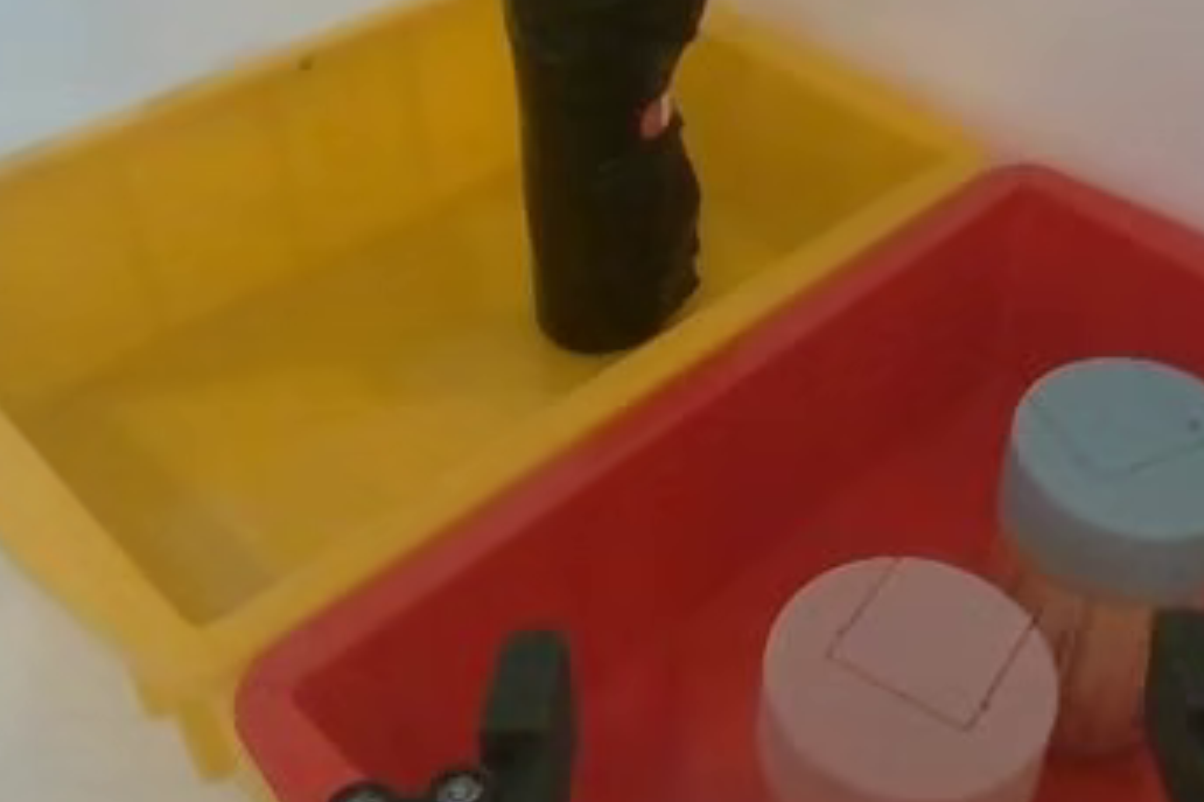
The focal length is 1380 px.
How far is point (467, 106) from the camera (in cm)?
40.4
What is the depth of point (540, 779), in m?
0.151
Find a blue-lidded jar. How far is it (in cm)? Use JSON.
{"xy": [1132, 492], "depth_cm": 23.7}
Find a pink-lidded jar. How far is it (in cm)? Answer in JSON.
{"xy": [904, 719], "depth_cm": 20.5}
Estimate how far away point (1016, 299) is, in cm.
35.4
